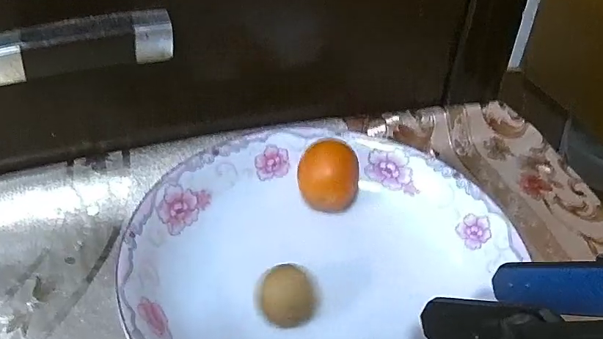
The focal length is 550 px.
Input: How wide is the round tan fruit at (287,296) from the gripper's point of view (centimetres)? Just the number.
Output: 3
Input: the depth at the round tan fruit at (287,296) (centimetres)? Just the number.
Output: 23
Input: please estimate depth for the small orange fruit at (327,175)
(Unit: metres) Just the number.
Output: 0.26
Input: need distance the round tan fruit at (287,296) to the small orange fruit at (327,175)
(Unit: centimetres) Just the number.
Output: 7
